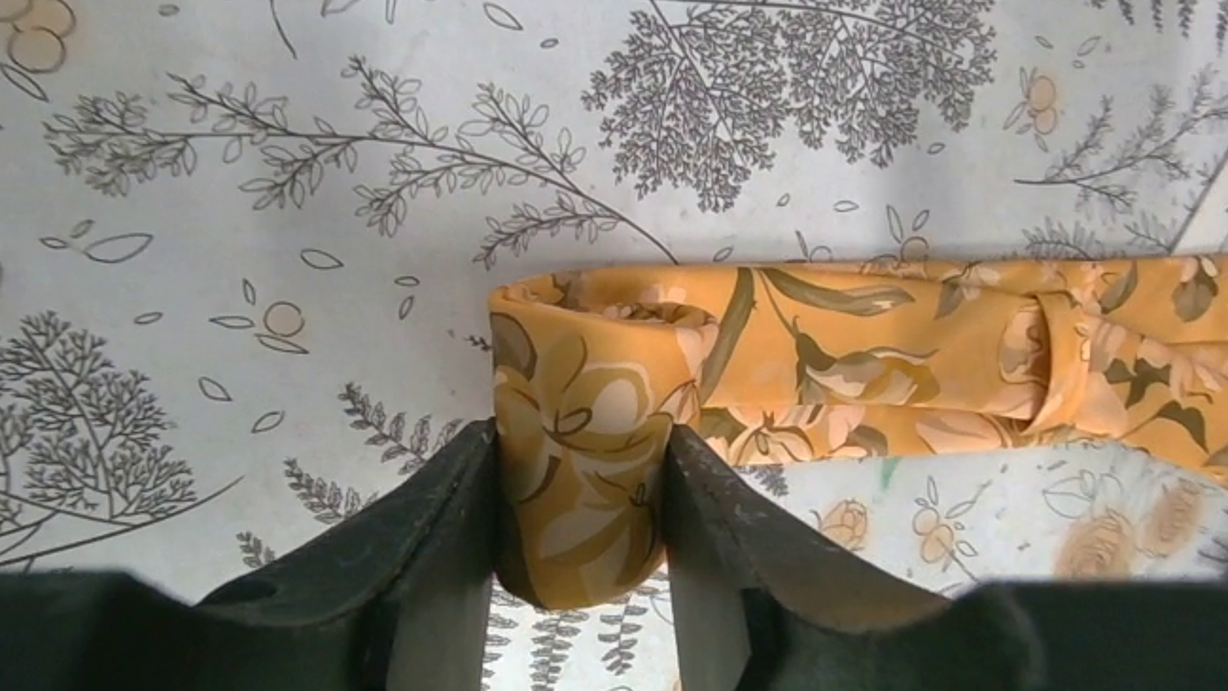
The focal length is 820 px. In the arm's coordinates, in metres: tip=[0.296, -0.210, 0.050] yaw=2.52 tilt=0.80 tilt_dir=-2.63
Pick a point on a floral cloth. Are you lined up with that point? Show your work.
Floral cloth: pixel (1187, 356)
Spot straight below the gripper: (580, 440)
Error right in the image ≈ 0.228 m
Error up in the image ≈ -0.006 m (measured parallel to the ground, though from here the point appears above the landing spot)
Image right, in the arm's axes = (cos(yaw), sin(yaw)) = (cos(2.52), sin(2.52)) = (-0.813, 0.582)
Image up, in the arm's axes = (-sin(yaw), cos(yaw)) = (-0.582, -0.813)
Move = error right × image right + error up × image up = 0.228 × (-0.813, 0.582) + (-0.006) × (-0.582, -0.813) = (-0.182, 0.138) m
Goal = tip + move = (0.296, -0.210) + (-0.182, 0.138) = (0.114, -0.072) m
Length of the move = √((-0.182)² + 0.138²) = 0.228 m
Lined up (within 0.02 m)? 0.228 ≥ 0.02, so no
